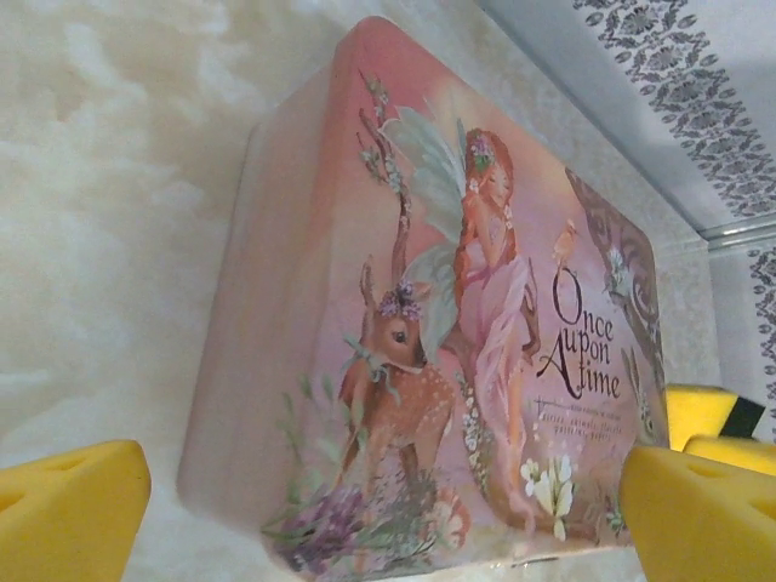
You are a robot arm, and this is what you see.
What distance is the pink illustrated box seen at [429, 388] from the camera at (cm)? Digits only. 15.1
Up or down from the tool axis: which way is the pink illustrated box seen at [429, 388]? down
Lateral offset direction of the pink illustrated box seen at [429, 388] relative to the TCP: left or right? right
